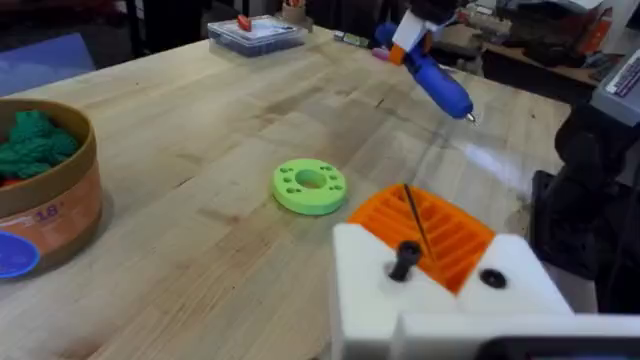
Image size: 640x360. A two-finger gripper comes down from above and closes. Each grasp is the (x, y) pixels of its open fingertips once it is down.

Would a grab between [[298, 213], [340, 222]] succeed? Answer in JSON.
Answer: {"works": false, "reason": "finger_hits_object"}

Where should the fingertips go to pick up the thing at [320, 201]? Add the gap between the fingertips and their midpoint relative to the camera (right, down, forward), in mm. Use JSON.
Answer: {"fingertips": [[290, 223], [310, 188]], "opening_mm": 69, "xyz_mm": [-18, 24, 417]}

